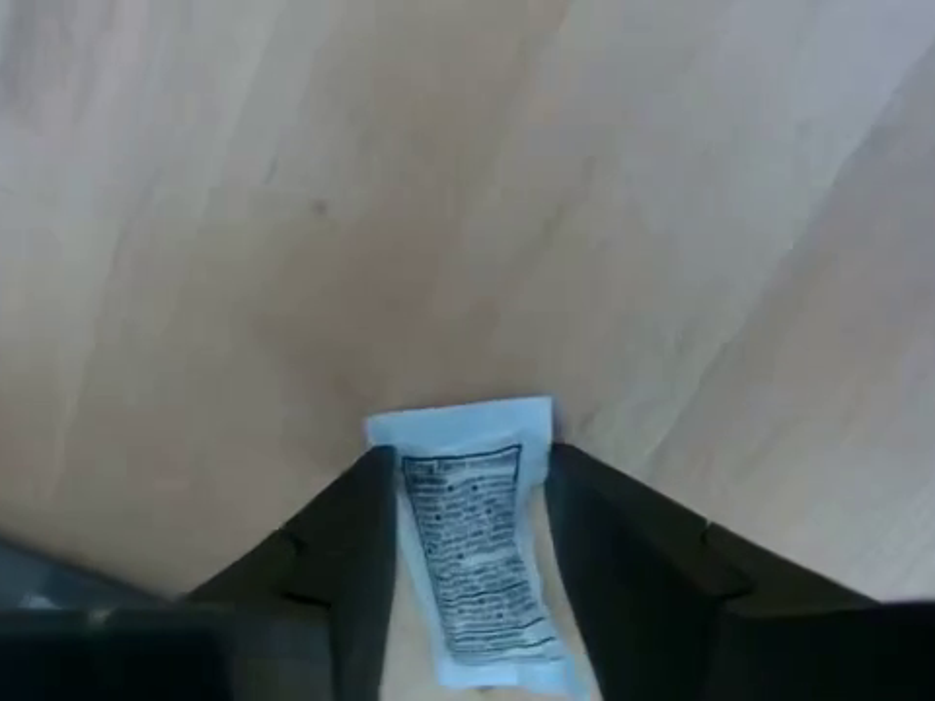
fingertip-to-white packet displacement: Right: 0.0 cm, up: 0.8 cm and back: 0.7 cm.
